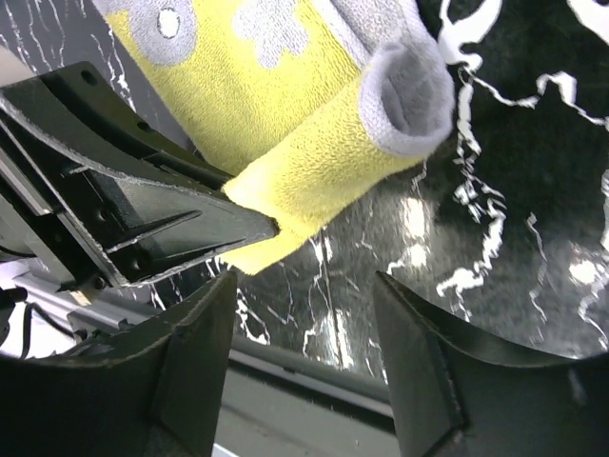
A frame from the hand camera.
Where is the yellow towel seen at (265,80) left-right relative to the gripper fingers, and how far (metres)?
left by 0.019m
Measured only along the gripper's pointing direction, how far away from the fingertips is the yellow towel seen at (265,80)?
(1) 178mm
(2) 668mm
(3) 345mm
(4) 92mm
(4)
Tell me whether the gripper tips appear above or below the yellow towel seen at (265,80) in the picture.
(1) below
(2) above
(1)
